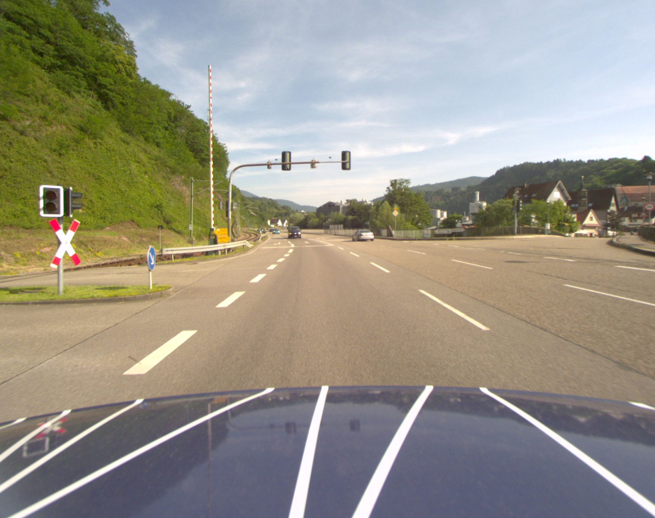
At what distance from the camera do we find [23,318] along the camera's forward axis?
21.7ft

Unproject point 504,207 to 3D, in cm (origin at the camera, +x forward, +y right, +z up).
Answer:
(6838, 3955, 1171)

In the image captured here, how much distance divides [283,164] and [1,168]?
20922mm

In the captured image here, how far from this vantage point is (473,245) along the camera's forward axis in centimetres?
2230

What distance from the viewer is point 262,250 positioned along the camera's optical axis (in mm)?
24840

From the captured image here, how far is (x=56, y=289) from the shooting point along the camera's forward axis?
31.5 ft

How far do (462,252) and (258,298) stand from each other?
13.0m

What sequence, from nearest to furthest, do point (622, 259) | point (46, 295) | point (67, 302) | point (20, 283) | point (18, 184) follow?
point (67, 302) < point (46, 295) < point (20, 283) < point (622, 259) < point (18, 184)

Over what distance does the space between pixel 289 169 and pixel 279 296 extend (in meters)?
14.8

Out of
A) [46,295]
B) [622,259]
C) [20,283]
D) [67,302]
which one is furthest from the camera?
[622,259]

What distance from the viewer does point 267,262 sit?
15992mm

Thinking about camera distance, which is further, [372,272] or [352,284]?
[372,272]

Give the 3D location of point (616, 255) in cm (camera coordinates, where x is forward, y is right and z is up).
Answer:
(1425, 1321, 19)

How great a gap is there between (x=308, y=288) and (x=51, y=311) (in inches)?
232

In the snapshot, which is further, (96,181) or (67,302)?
(96,181)

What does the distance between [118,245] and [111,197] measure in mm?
9614

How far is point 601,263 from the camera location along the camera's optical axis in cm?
1179

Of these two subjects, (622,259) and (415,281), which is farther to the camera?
(622,259)

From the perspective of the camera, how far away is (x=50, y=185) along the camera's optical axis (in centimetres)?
2426

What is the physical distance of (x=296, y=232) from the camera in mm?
48931

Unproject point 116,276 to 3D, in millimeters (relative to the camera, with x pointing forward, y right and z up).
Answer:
(12348, -8413, -663)

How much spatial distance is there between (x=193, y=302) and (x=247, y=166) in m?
14.8

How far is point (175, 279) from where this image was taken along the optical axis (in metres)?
11.3
